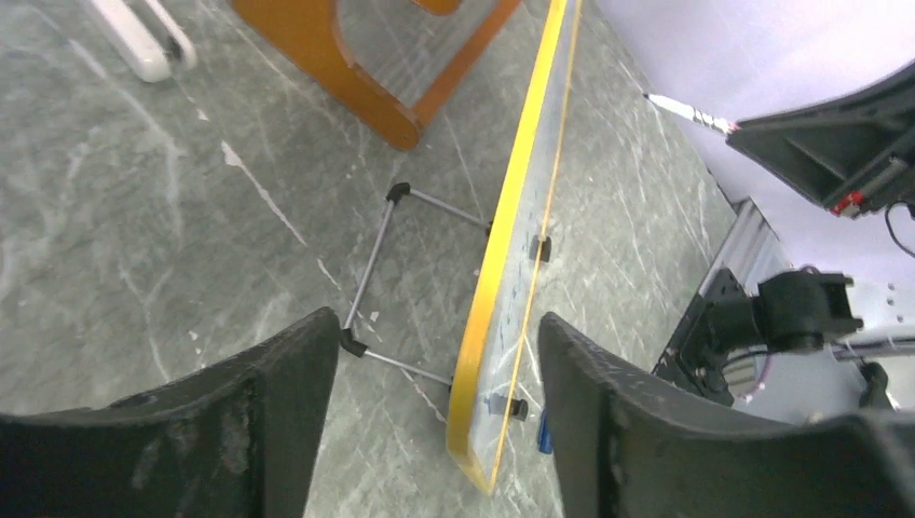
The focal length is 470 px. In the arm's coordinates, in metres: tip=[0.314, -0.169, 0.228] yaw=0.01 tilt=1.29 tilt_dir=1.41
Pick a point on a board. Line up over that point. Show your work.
Board: at (485, 337)
Going straight down, the gripper lands at: (437, 316)
Error right in the picture ≈ 0.002 m
Error up in the picture ≈ -0.010 m
Picture right, in the arm's axes = (cos(yaw), sin(yaw)) = (cos(0.01), sin(0.01)) = (1.000, 0.010)
Picture up, in the arm's axes = (-sin(yaw), cos(yaw)) = (-0.010, 1.000)
Move = error right × picture right + error up × picture up = 0.002 × (1.000, 0.010) + (-0.010) × (-0.010, 1.000) = (0.002, -0.010) m
New position = tip + move = (0.314, -0.169) + (0.002, -0.010) = (0.316, -0.179) m
Length of the move = √(0.002² + (-0.010)²) = 0.010 m
Lined up already (within 0.02 m)? 0.010 < 0.02, so yes
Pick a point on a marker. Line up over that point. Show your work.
Marker: at (719, 124)
Going straight down, the gripper lands at: (437, 316)
Error right in the picture ≈ 0.252 m
Error up in the picture ≈ 0.187 m
Picture right, in the arm's axes = (cos(yaw), sin(yaw)) = (cos(0.01), sin(0.01)) = (1.000, 0.010)
Picture up, in the arm's axes = (-sin(yaw), cos(yaw)) = (-0.010, 1.000)
Move = error right × picture right + error up × picture up = 0.252 × (1.000, 0.010) + 0.187 × (-0.010, 1.000) = (0.250, 0.190) m
New position = tip + move = (0.314, -0.169) + (0.250, 0.190) = (0.564, 0.021) m
Length of the move = √(0.250² + 0.190²) = 0.314 m
Lined up already (within 0.02 m)? 0.314 ≥ 0.02, so no
